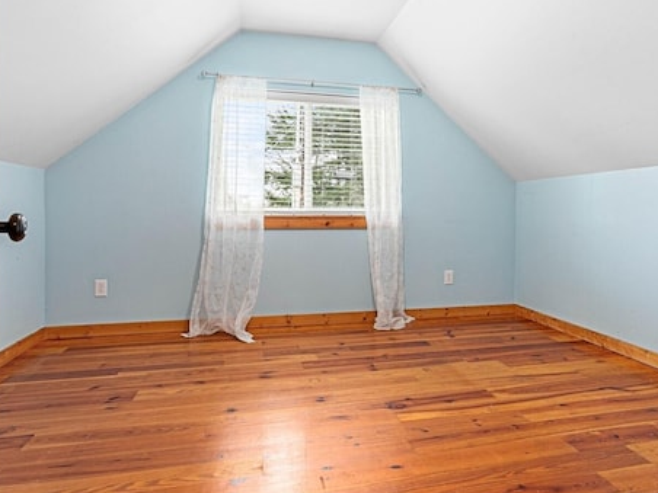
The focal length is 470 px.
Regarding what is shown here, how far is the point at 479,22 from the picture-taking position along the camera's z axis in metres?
2.44

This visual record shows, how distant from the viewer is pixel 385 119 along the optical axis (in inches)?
133

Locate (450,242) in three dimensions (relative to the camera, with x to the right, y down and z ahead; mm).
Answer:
(946, -37, 3588)

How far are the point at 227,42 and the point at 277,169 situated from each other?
92 centimetres

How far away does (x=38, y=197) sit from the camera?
3.00 m

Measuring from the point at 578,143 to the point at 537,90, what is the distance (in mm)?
441

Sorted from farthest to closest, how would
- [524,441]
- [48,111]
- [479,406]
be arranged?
[48,111]
[479,406]
[524,441]

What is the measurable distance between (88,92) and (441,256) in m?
2.54

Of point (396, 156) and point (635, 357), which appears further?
point (396, 156)

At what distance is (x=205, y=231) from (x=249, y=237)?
29 centimetres

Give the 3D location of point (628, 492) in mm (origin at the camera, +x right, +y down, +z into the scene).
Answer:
(913, 748, 1410)

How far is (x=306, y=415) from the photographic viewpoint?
79.4 inches

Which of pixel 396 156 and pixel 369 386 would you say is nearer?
pixel 369 386

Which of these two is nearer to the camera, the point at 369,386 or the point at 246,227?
the point at 369,386

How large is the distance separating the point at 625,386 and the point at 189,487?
2003 mm

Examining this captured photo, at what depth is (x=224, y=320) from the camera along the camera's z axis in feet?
10.6

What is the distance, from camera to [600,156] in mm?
2691

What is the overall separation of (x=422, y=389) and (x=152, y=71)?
2.35 metres

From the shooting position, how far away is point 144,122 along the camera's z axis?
316 centimetres

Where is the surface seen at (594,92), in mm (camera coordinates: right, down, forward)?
(1357, -788, 2275)

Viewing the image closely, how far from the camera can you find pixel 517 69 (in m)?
2.54

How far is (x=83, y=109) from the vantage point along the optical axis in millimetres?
2680

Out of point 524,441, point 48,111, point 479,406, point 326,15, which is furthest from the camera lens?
point 326,15
